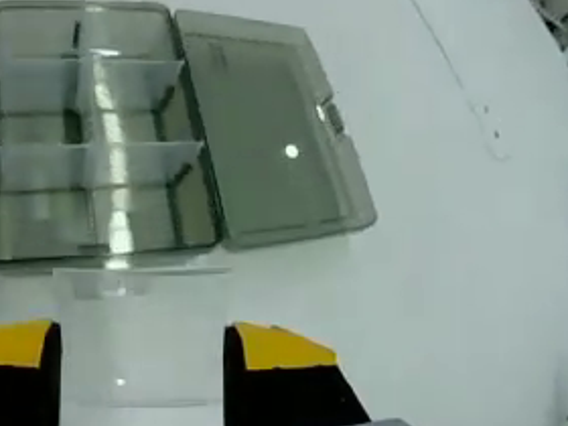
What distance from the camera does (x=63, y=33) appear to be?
0.229 metres

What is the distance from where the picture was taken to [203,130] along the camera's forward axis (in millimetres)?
230

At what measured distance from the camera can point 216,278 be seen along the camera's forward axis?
0.818 ft

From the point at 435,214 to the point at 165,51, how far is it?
0.856 ft

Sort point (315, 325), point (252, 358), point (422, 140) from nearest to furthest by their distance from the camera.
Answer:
point (252, 358) → point (315, 325) → point (422, 140)

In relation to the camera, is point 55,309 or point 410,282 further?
point 410,282

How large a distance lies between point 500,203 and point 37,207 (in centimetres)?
43.3

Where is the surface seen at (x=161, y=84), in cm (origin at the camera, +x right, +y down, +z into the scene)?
(-7.2, -7.7, 23.9)

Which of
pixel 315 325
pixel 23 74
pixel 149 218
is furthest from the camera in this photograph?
pixel 315 325

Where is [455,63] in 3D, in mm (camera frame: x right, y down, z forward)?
(226, -169, 489)

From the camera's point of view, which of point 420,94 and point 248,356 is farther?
point 420,94

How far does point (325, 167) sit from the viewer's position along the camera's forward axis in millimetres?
291

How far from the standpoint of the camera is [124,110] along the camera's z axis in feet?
0.834

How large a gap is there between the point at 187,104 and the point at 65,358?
0.158m

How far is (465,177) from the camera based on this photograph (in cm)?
40.9

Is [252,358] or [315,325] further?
[315,325]

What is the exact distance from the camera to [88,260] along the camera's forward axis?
17.8cm

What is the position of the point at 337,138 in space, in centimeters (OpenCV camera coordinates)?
(3.9, -5.0, 29.9)

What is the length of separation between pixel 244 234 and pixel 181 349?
73 millimetres

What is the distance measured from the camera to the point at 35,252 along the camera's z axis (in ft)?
0.656

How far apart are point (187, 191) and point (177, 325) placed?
77 mm

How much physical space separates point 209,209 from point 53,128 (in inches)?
4.31

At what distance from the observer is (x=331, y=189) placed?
0.936 feet
